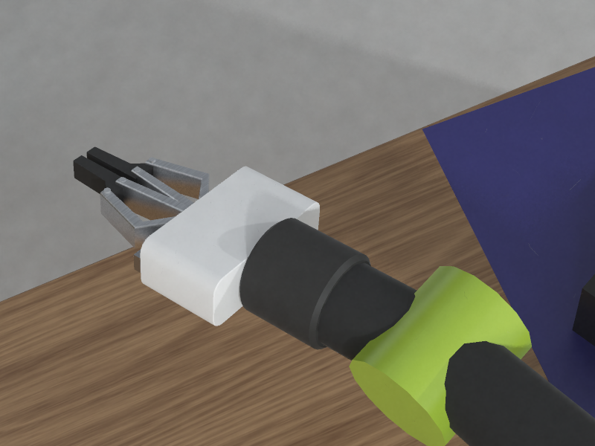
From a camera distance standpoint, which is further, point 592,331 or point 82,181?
point 592,331

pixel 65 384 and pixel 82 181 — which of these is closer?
pixel 82 181

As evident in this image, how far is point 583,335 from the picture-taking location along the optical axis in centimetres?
97.0

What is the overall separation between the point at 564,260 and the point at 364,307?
31.9 cm

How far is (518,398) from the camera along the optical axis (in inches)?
26.70

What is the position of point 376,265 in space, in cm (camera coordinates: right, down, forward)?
(6.5, 3.5, 102.0)

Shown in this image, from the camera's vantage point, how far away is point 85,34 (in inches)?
91.37

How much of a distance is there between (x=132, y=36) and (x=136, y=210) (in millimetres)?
1515

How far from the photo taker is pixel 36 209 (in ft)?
7.040

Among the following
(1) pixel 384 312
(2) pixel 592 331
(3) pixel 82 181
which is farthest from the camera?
(2) pixel 592 331

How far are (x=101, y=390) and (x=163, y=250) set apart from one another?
253mm

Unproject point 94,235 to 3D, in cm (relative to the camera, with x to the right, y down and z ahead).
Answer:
(-34.3, 2.1, 211.1)

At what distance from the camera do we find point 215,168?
84.75 inches

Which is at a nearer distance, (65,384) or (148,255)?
(148,255)

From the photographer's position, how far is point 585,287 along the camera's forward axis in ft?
2.992

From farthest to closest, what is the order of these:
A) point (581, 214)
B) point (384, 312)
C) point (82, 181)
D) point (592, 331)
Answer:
point (581, 214) → point (592, 331) → point (82, 181) → point (384, 312)

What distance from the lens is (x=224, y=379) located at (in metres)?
0.985

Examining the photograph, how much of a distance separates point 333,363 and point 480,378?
0.299m

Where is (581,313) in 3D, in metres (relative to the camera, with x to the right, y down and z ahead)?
(0.214, 0.068, 0.943)

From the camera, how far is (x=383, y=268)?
3.342 ft

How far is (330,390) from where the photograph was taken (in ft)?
3.189

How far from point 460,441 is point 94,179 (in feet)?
1.109

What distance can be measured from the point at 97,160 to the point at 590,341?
0.403m
